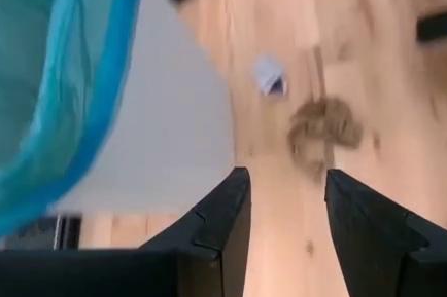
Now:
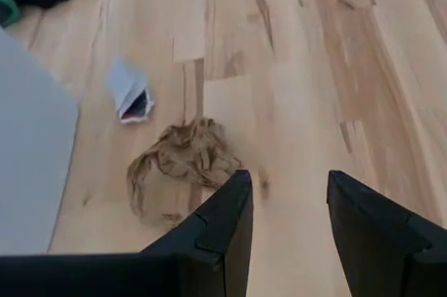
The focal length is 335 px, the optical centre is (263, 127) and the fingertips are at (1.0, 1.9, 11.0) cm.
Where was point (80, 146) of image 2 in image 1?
[237, 116]
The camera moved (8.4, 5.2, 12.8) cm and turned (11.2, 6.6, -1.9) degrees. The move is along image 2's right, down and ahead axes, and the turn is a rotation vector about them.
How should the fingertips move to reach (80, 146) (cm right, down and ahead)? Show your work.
In image 1: (237, 116)
Lens distortion: small
Corrected for the turn = (237, 116) rotated by (-11.2, -6.6, 1.9) degrees = (196, 181)
Disparity in x = 196 - 80 = 116 px
Pixels from centre = 196 - 263 = -67 px
Depth = (focal length * move right - pixels from centre * move ahead) / disparity = (335 * 8.4 - (-67) * 12.8) / 116 = (2814 - (-857.6)) / 116 = 3671.6 / 116 = 31.7 cm
Right of the camera = (x - centre x) * depth / focal length = (80 - 263) * 31.7 / 335 = -17.3 cm
Down from the camera = (y - centre y) * depth / focal length = (146 - 127) * 31.7 / 335 = 1.8 cm
Offset = (right, down, depth) - fingertips = (-17.3, 1.8, 31.7) - (1.0, 1.9, 11.0) = (-18.3, -0.1, 20.7) cm
Is that point where the fingertips would close? no
